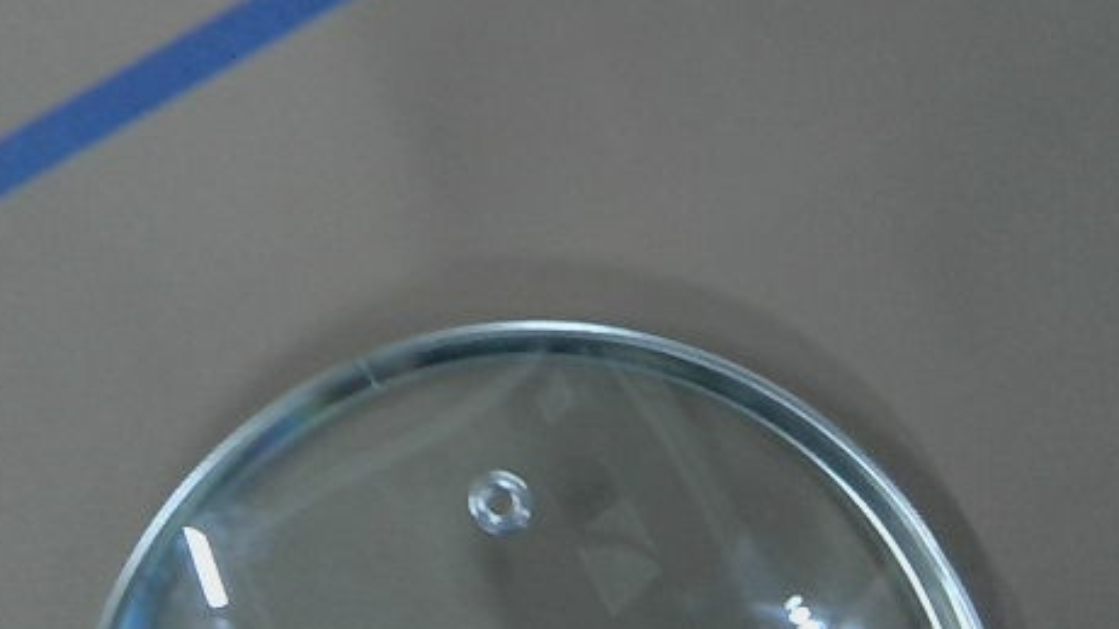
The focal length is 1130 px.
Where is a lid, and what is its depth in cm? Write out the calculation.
Pixel: (530, 537)
Edge pixels: (144, 540), (933, 540)
Apparent size = 933 - 144 = 789 px
True size ≈ 15.4 cm
Distance = focal length × true size / apparent size = 1130 × 15.4 / 789 = 22.1 cm
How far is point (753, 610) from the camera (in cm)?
21.9
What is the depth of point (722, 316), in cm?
22.3
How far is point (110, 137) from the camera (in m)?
0.224
